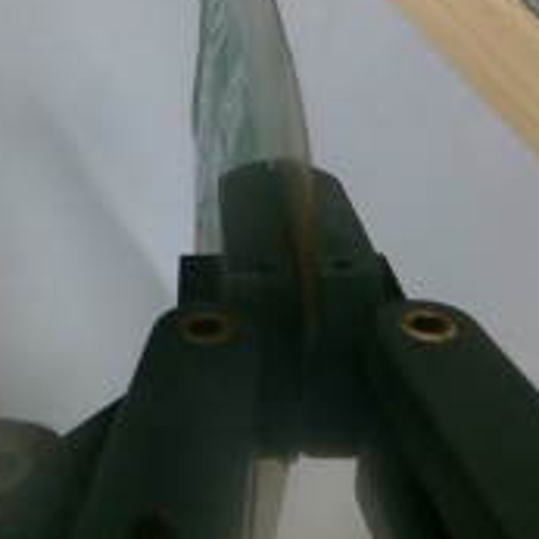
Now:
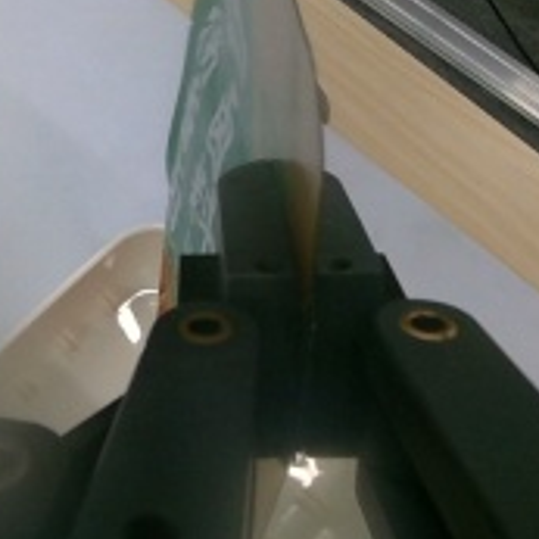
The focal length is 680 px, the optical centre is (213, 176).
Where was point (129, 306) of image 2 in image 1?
hidden
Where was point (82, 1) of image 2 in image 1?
[468, 159]
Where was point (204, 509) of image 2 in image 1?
on the gripper
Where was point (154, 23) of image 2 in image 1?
[537, 196]
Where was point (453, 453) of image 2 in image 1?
on the gripper
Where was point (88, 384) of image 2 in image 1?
out of view
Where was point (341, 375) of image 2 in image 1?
on the gripper
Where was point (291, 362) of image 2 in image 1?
on the gripper
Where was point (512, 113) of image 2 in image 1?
out of view
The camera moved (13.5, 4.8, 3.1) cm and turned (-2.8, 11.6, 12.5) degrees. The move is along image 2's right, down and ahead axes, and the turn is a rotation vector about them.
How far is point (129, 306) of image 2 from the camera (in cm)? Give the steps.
Same point in image 1: hidden, so can't triangulate
Depth ~ 30.9 cm
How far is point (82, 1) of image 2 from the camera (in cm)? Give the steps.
Same point in image 1: (468, 159)
Lens distortion: small
With the camera's turn undone = (468, 159) rotated by (2.8, -11.6, -12.5) degrees = (309, 90)
Disparity in x = 309 - 82 = 227 px
Pixels from centre = 309 - 213 = 96 px
Depth = (focal length * move right - pixels from centre * move ahead) / disparity = (680 * 13.5 - 96 * 3.1) / 227 = (9180 - 297.6) / 227 = 8882.4 / 227 = 39.1 cm
